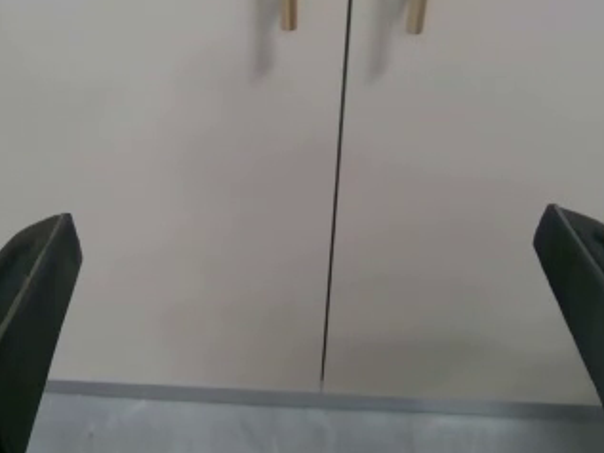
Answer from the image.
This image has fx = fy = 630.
- Compare the closed doors near (353, 137) with the spot at pixel (292, 256): which one is closer to the camera?
- the closed doors near (353, 137)
- How far off is the spot at pixel (353, 351) from whoever took this picture? A rough figure will do.
- 655 mm
- Length of the straight line joining the closed doors near (353, 137) and the spot at pixel (536, 4)? A rough figure will do.
- 148 mm
- What depth would a depth sensor at the camera report for the spot at pixel (418, 263)? A rough figure will do.
- 562 mm
- does the spot at pixel (248, 284) exceed 200 mm in distance from the camera
- yes
- How far would I have to move to get from the spot at pixel (252, 69) to the spot at pixel (248, 284) in a straight line? A rough figure will do.
- 223 mm
- how much behind the spot at pixel (536, 4) is the spot at pixel (389, 436)
A rough figure will do.
- 390 mm
- Estimate the distance that separates the spot at pixel (353, 351) and the spot at pixel (418, 263). A rough figure will do.
- 145 mm
